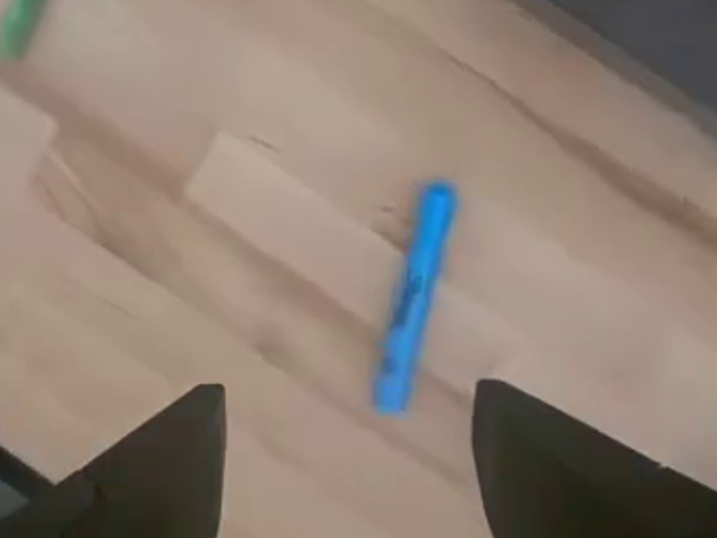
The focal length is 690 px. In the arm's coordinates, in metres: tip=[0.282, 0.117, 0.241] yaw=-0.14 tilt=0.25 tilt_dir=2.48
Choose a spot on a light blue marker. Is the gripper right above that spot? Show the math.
Light blue marker: pixel (424, 266)
Where the gripper would land: (416, 219)
Offset right in the picture: about 0.005 m
Offset up in the picture: about -0.023 m
Picture right, in the arm's axes = (cos(yaw), sin(yaw)) = (cos(-0.14), sin(-0.14)) = (0.990, -0.140)
Picture up, in the arm's axes = (-sin(yaw), cos(yaw)) = (0.140, 0.990)
Move = offset right * picture right + offset up * picture up = 0.005 * (0.990, -0.140) + (-0.023) * (0.140, 0.990) = (0.002, -0.023) m
Target = tip + move = (0.282, 0.117) + (0.002, -0.023) = (0.284, 0.094) m
Length of the move = sqrt(0.002^2 + (-0.023)^2) = 0.023 m
Lined up (within 0.02 m)? 0.023 >= 0.02, so no
